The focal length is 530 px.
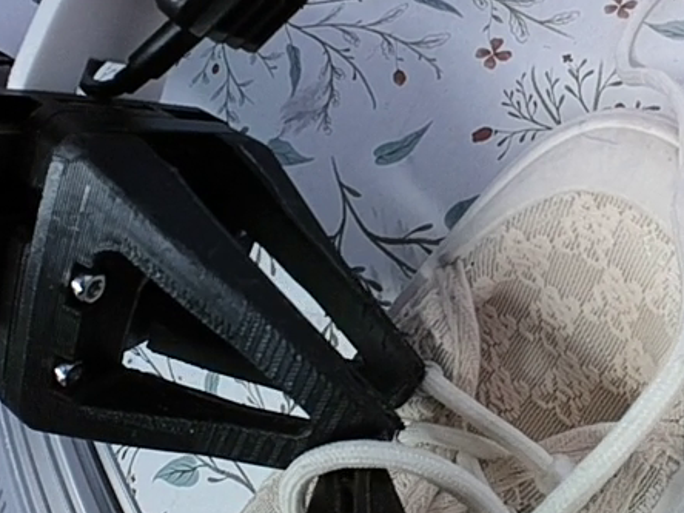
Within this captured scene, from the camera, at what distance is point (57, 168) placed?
8.0 cm

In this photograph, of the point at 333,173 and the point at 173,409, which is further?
the point at 333,173

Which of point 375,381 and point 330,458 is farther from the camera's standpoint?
point 375,381

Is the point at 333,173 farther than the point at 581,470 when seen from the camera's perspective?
Yes

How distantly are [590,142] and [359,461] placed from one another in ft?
0.281

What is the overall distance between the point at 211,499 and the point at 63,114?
17.9cm

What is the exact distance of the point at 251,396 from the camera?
20.9 cm

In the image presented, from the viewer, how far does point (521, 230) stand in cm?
11.8

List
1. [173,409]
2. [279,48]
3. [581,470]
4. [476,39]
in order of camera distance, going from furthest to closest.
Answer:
[279,48]
[476,39]
[173,409]
[581,470]

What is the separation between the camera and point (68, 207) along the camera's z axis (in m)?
0.082

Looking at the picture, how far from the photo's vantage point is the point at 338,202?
213 mm

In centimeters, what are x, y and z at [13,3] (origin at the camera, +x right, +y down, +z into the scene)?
(-38.6, -28.5, 47.8)

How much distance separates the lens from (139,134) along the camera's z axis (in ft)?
0.324

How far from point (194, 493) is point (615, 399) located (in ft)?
0.598

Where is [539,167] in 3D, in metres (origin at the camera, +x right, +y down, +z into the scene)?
(0.047, -0.021, 0.118)

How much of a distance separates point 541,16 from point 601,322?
0.130m

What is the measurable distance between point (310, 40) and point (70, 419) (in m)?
0.213

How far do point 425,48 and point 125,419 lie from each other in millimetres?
183

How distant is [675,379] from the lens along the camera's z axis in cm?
7.8

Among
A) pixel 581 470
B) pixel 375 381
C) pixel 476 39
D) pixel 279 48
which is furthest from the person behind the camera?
pixel 279 48

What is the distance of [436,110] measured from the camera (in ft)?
0.649

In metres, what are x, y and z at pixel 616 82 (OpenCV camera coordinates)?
(0.096, -0.059, 0.159)

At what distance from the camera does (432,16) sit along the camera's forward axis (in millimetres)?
211
